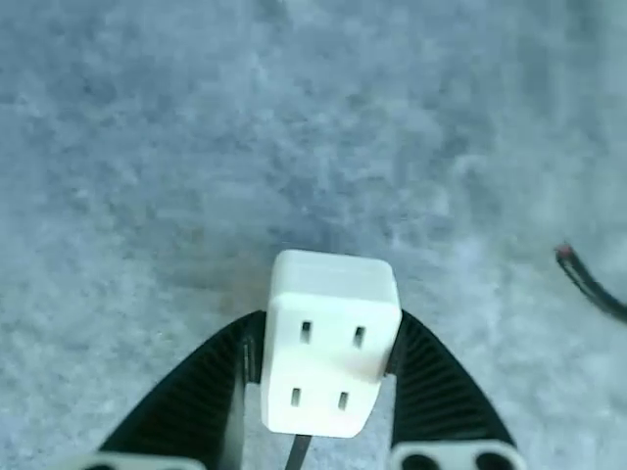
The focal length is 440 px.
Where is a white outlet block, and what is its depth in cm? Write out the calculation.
Position in the image: (332, 324)
Edge pixels: (264, 338), (391, 353)
Apparent size = √((391 - 264)² + (353 - 338)²) = 128 px
Physical size ≈ 3.2 cm
Depth = focal length · physical size / apparent size = 440 · 3.2 / 128 = 11.0 cm
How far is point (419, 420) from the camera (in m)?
0.09
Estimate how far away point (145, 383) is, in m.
0.16
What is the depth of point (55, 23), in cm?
10.4
